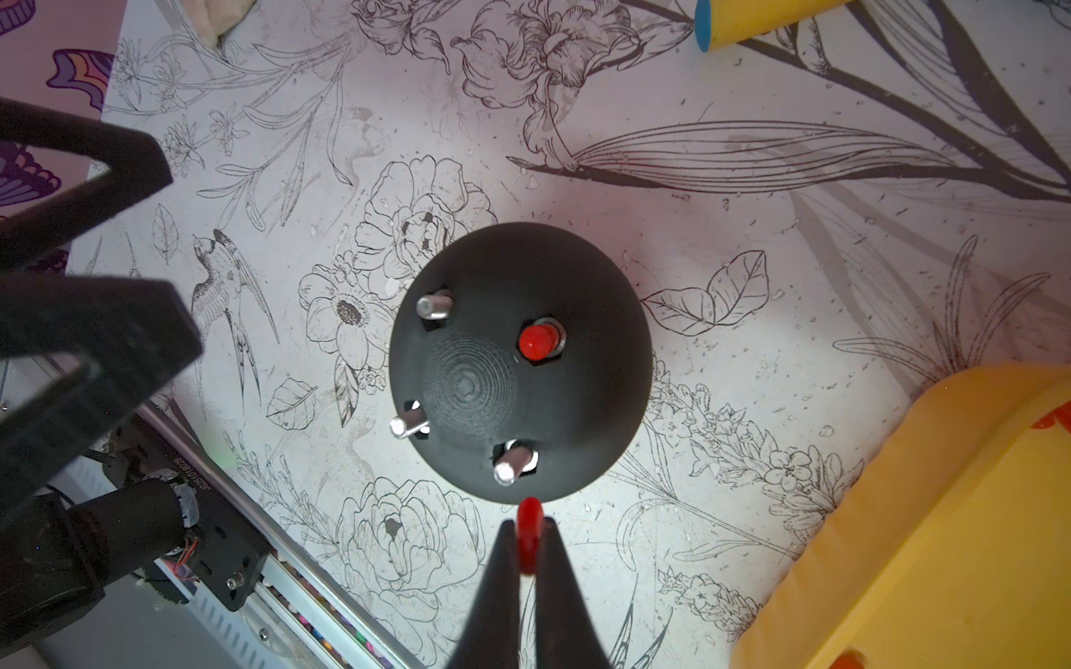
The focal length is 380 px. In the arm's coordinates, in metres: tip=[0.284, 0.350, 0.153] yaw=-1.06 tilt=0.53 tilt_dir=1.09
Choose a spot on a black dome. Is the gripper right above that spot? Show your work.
Black dome: at (579, 405)
Going straight down, the gripper lands at: (527, 542)
Gap right in the picture ≈ 0.007 m
Gap up in the picture ≈ 0.026 m
Picture right, in the arm's axes = (cos(yaw), sin(yaw)) = (cos(-1.06), sin(-1.06)) = (0.489, -0.872)
Picture up, in the arm's axes = (-sin(yaw), cos(yaw)) = (0.872, 0.489)
Move = gap right × picture right + gap up × picture up = 0.007 × (0.489, -0.872) + 0.026 × (0.872, 0.489) = (0.026, 0.007) m
New position = tip + move = (0.284, 0.350) + (0.026, 0.007) = (0.310, 0.357) m
Distance to move = √(0.026² + 0.007²) = 0.027 m
Lined up (within 0.02 m)? 0.027 ≥ 0.02, so no
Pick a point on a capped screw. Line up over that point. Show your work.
Capped screw: at (540, 342)
Going straight down, the gripper lands at: (527, 542)
Gap right in the picture ≈ -0.002 m
Gap up in the picture ≈ 0.047 m
Picture right, in the arm's axes = (cos(yaw), sin(yaw)) = (cos(-1.06), sin(-1.06)) = (0.489, -0.872)
Picture up, in the arm's axes = (-sin(yaw), cos(yaw)) = (0.872, 0.489)
Move = gap right × picture right + gap up × picture up = -0.002 × (0.489, -0.872) + 0.047 × (0.872, 0.489) = (0.040, 0.025) m
New position = tip + move = (0.284, 0.350) + (0.040, 0.025) = (0.324, 0.375) m
Distance to move = √(0.040² + 0.025²) = 0.047 m
Lined up before the move (within 0.02 m)? 0.047 ≥ 0.02, so no
